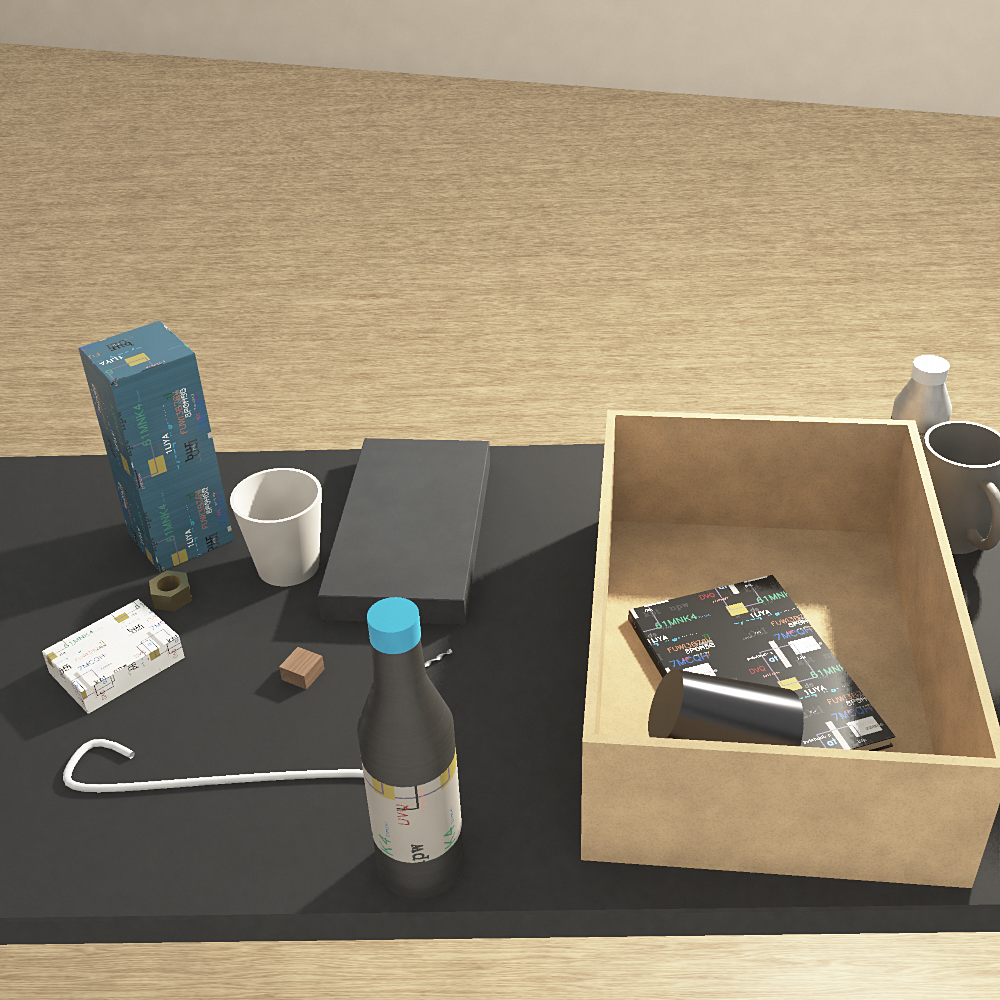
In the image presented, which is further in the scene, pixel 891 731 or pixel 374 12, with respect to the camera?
pixel 374 12

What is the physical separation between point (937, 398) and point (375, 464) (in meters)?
0.513

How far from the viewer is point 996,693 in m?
0.967

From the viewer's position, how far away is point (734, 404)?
8.316 ft

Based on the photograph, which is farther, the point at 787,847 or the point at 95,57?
the point at 95,57

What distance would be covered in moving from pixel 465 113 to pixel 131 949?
293.5 cm

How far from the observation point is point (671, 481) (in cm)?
111.4

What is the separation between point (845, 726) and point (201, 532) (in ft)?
1.891

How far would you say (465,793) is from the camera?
0.906 metres

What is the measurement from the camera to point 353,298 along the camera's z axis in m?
2.947

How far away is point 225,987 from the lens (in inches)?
60.46

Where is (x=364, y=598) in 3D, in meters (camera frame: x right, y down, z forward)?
(-0.113, 0.082, 1.038)

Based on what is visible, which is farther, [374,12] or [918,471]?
[374,12]

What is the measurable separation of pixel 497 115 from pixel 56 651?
10.412 ft

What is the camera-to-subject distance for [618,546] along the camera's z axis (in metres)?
1.119

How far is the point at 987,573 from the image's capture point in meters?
1.079

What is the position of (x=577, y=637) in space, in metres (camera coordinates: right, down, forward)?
(0.064, 0.114, 1.032)

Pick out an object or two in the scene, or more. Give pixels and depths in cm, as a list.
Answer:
- cup (724, 711): 83.4 cm
